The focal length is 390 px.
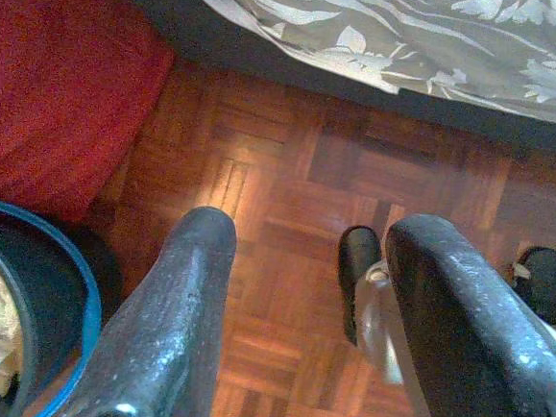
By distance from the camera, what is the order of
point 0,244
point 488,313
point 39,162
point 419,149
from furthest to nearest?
point 419,149
point 39,162
point 0,244
point 488,313

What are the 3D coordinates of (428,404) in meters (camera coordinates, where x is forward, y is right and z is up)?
(0.080, 0.032, -0.041)

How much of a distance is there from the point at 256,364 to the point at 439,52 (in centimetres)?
54.1

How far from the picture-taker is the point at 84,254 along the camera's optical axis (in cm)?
47.0

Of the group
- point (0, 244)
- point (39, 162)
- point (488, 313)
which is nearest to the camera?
point (488, 313)

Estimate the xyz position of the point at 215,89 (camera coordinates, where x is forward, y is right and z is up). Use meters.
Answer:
(0.632, -0.102, 0.194)

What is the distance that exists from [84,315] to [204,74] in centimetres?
40.1

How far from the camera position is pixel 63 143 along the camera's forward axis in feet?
1.550

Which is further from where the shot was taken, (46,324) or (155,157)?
(155,157)

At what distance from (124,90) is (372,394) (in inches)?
24.27

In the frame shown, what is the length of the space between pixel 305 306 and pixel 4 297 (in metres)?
0.427

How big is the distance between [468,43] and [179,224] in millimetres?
343

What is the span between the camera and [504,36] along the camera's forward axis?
30.9 centimetres

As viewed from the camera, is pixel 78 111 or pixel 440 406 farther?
pixel 78 111

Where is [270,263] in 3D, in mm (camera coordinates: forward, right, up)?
(647, -14, -93)

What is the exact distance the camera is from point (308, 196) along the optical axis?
0.644 m

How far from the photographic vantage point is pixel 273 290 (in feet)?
2.129

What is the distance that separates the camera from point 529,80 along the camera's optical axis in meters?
0.353

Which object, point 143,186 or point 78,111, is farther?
point 143,186

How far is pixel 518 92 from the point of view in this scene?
1.242 feet

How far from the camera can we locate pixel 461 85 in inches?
15.81

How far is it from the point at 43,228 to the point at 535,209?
28.35 inches

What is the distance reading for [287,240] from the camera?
0.646 metres
